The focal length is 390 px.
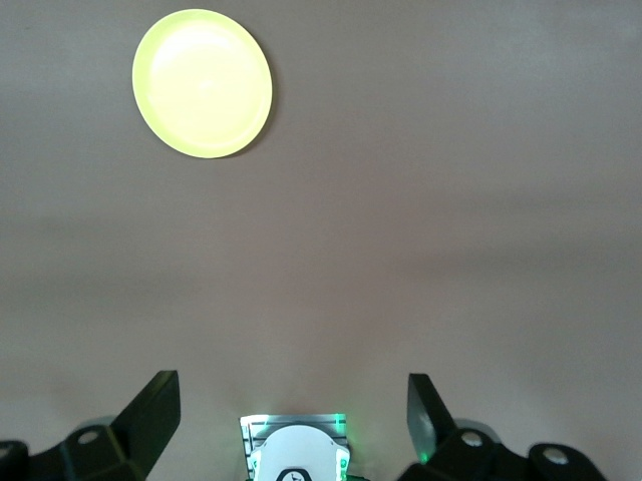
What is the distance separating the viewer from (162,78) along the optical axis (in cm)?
51.9

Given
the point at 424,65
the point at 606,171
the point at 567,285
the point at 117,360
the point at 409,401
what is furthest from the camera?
the point at 117,360

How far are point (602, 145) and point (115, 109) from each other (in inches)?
26.92

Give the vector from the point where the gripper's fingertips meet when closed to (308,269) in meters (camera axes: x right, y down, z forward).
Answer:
(-0.013, -0.017, 0.449)

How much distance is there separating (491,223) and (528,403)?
0.356 meters

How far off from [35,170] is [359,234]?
1.603ft

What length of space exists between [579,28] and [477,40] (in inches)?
5.05

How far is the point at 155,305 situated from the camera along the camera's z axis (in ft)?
2.098

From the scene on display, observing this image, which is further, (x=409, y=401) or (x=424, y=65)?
(x=424, y=65)

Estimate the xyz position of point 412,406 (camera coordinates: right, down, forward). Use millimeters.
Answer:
(33, 60, 141)

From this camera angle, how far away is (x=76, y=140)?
55.1 centimetres

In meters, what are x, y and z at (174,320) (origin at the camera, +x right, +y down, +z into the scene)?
(-0.250, 0.131, 0.648)

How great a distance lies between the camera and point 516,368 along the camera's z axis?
0.668 m

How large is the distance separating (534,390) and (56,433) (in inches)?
35.07

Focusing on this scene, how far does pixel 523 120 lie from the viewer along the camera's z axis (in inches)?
20.94

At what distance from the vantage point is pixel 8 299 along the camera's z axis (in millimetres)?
637

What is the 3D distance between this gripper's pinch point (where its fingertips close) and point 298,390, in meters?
0.568

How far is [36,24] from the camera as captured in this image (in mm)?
501

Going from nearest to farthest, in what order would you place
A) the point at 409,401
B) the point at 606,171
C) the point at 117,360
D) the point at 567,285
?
the point at 409,401 → the point at 606,171 → the point at 567,285 → the point at 117,360

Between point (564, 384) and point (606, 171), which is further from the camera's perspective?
point (564, 384)

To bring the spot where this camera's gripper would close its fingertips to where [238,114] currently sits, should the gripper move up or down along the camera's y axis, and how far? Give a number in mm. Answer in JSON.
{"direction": "up", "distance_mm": 235}

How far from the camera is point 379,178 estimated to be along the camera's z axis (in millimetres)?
562

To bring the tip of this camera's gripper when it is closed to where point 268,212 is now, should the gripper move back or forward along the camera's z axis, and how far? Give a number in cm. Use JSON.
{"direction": "forward", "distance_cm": 42.0}

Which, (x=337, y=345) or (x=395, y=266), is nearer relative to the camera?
(x=395, y=266)

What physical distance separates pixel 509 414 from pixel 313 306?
0.418 m

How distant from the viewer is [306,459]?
25.71 inches

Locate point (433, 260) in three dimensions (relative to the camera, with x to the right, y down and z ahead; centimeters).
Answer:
(17.2, 2.8, 60.4)
